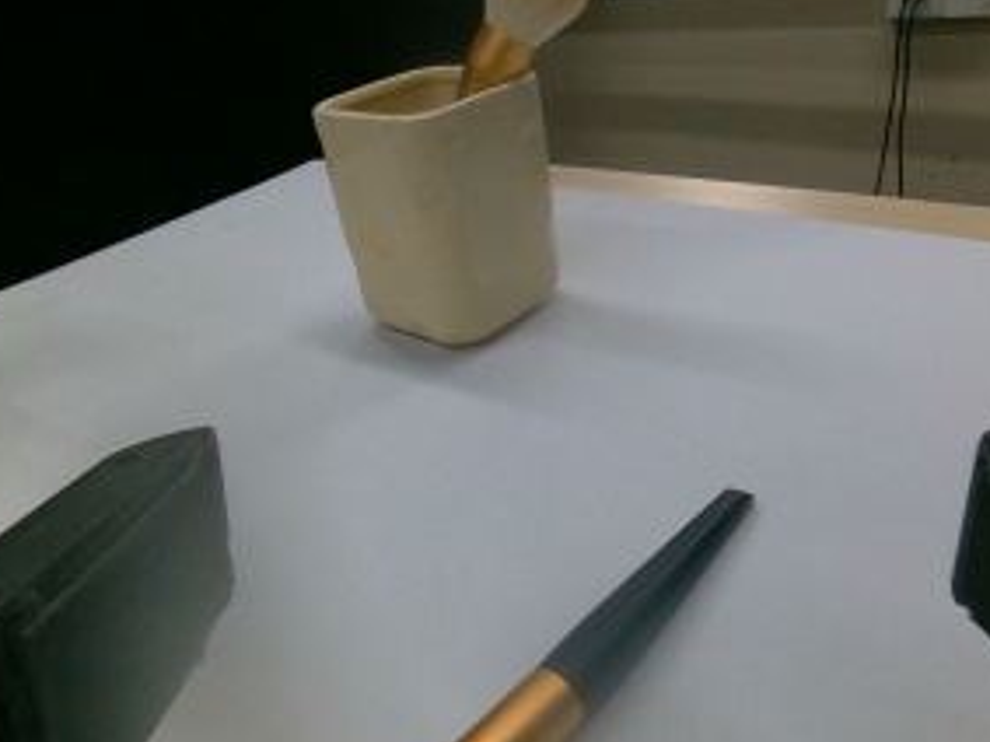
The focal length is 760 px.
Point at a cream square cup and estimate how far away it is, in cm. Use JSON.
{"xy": [435, 162], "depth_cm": 30.3}
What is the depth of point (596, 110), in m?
1.628
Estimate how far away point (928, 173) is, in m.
1.332
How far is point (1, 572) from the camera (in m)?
0.061
